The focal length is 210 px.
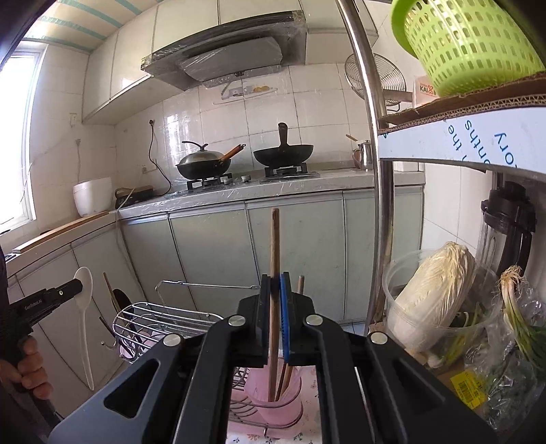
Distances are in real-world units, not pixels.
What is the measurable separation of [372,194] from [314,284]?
0.47 m

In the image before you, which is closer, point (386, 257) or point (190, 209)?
point (386, 257)

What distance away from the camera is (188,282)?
1.01 m

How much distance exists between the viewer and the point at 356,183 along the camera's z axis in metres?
0.77

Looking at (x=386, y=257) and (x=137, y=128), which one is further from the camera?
(x=137, y=128)

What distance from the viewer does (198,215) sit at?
0.89 metres

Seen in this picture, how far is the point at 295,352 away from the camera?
6.6 cm

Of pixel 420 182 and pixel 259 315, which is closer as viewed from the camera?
pixel 259 315

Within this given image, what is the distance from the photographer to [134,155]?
4.642 feet

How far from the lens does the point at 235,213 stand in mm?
869

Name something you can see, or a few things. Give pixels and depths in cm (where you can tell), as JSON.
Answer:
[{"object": "green basket", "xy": [464, 41]}, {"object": "pink cup", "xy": [276, 406]}, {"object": "steel shelf pole", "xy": [372, 137], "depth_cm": 31.5}, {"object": "wooden chopstick", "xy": [275, 246]}, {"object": "clear tub", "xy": [430, 290]}]

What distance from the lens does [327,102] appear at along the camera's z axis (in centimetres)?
117.6

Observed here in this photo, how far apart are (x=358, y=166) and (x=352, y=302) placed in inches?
29.50

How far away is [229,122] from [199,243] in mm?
862

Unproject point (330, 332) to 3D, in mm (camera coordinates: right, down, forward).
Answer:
(21, 41, 71)

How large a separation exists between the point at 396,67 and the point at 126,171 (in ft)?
6.36

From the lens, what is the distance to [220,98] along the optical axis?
48.78 inches

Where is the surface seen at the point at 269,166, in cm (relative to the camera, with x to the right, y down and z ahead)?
(-2.4, -30.3, 105.7)
